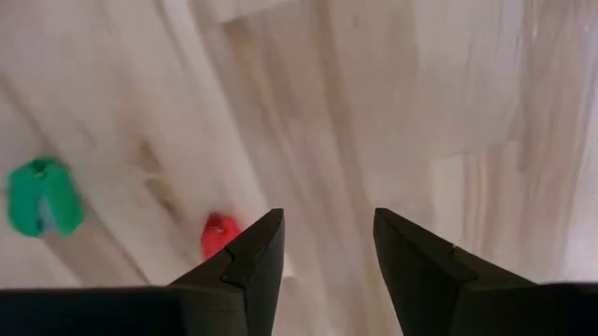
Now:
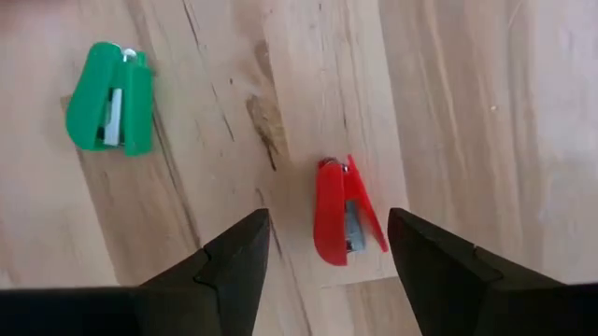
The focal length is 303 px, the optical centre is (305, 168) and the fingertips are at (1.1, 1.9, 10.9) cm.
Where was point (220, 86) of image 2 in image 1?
[122, 175]
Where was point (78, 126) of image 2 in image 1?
[22, 224]
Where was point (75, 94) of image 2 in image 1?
[12, 207]
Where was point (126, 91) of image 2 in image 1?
[48, 197]
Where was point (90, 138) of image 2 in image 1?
[32, 229]
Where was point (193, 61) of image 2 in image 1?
[96, 161]
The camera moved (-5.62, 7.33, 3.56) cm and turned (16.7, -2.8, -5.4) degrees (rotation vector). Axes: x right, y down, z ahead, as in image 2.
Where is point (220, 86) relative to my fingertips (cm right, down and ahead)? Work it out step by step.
Same point in image 1: (122, 175)
Lens distortion: small
With the camera's turn undone = (122, 175) rotated by (-16.7, 2.8, 5.4) degrees = (131, 248)
Disparity in y = 248 - 86 = 162 px
Pixels from centre = 248 - 168 = 80 px
Depth = (focal length * move down - pixels from centre * move ahead) / disparity = (303 * 7.33 - 80 * 3.56) / 162 = (2220.99 - 284.8) / 162 = 1936.19 / 162 = 12.0 cm
Right of the camera = (x - centre x) * depth / focal length = (220 - 305) * 12.0 / 303 = -3.4 cm
Down from the camera = (y - centre y) * depth / focal length = (86 - 168) * 12.0 / 303 = -3.2 cm
Offset = (right, down, depth) - fingertips = (-3.4, -3.2, 12.0) - (1.1, 1.9, 10.9) = (-4.5, -5.1, 1.1) cm
Between the fingers? no
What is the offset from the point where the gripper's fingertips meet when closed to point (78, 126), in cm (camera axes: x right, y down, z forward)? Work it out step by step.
Same point in image 1: (22, 224)
Lens distortion: small
With the camera's turn undone = (22, 224) rotated by (-16.7, 2.8, 5.4) degrees = (17, 289)
Disparity in y = 289 - 126 = 163 px
Pixels from centre = 289 - 168 = 121 px
Depth = (focal length * move down - pixels from centre * move ahead) / disparity = (303 * 7.33 - 121 * 3.56) / 163 = (2220.99 - 430.76) / 163 = 1790.23 / 163 = 11.0 cm
Right of the camera ~ -8.4 cm
Down from the camera ~ -1.5 cm
Offset = (right, down, depth) - fingertips = (-8.4, -1.5, 11.0) - (1.1, 1.9, 10.9) = (-9.5, -3.4, 0.1) cm
Between the fingers? no
